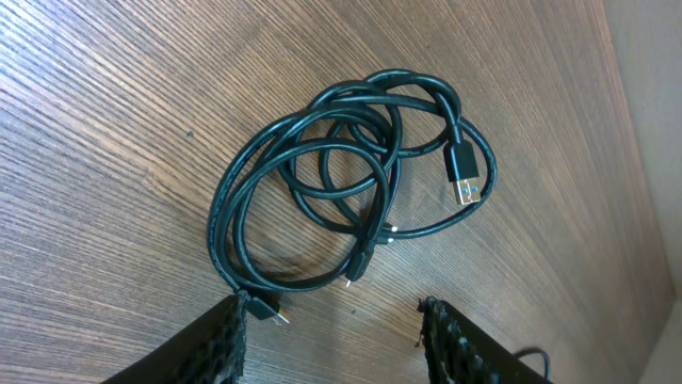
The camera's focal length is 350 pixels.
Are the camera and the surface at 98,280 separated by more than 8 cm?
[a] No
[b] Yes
[b] Yes
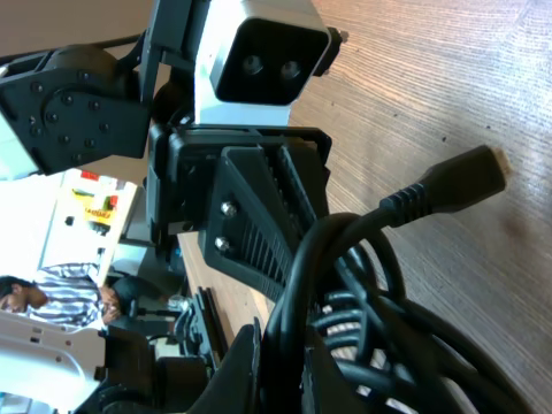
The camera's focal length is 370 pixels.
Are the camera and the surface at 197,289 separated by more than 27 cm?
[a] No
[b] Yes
[b] Yes
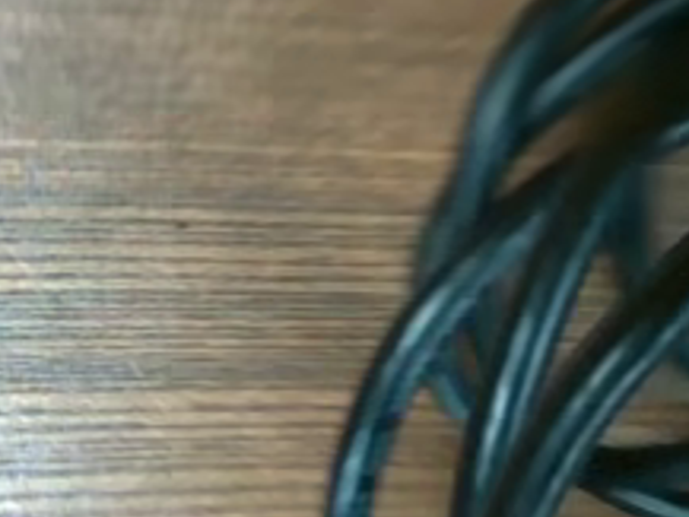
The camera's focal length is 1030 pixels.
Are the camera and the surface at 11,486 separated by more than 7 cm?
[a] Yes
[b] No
[a] Yes
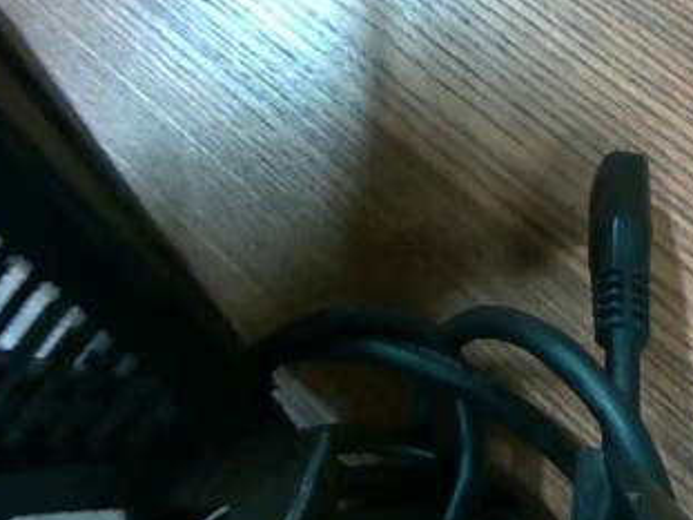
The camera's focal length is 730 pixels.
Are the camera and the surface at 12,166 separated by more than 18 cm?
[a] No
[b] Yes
[a] No
